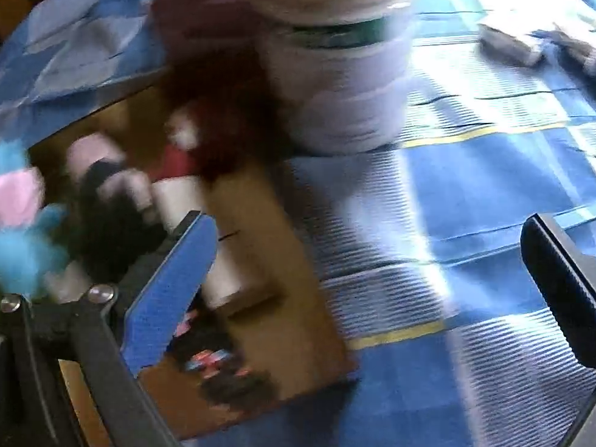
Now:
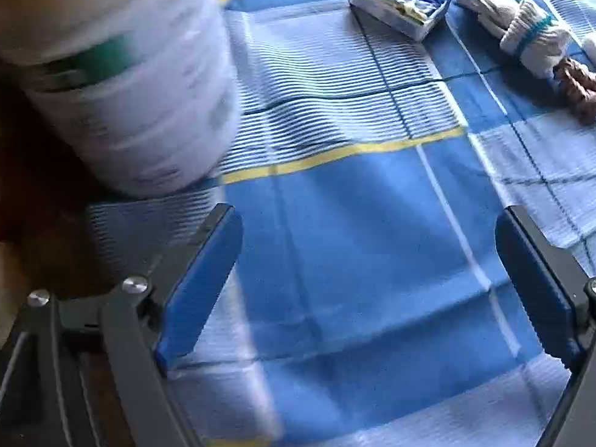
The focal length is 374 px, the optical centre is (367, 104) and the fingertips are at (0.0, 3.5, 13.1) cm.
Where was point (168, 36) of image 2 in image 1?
[402, 29]
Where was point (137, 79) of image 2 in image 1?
[381, 51]
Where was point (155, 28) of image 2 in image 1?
[398, 21]
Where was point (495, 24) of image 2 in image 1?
[581, 54]
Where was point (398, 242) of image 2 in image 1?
[527, 188]
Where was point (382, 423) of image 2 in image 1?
[522, 312]
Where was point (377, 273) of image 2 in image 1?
[516, 207]
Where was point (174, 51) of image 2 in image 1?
[402, 39]
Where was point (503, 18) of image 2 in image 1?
[587, 49]
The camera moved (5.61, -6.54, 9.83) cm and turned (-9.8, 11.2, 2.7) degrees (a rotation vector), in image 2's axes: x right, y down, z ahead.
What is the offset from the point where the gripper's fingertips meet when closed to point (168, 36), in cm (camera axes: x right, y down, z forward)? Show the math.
Same point in image 1: (402, 29)
Lens distortion: too large to triangulate
Depth ~ 13.8 cm
Right of the camera ~ -8.3 cm
Down from the camera ~ -2.8 cm
From the fingertips = (right, down, depth) - fingertips = (-8.3, -2.8, 13.8) - (0.0, 3.5, 13.1) = (-8.3, -6.3, 0.7) cm
If I closed now, would that point be between the fingertips? no
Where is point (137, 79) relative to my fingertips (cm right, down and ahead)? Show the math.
Same point in image 1: (381, 51)
Lens distortion: too large to triangulate
Depth ~ 13.5 cm
Right of the camera ~ -9.6 cm
Down from the camera ~ -1.1 cm
From the fingertips = (right, down, depth) - fingertips = (-9.6, -1.1, 13.5) - (0.0, 3.5, 13.1) = (-9.6, -4.6, 0.4) cm
If I closed now, would that point be between the fingertips? no
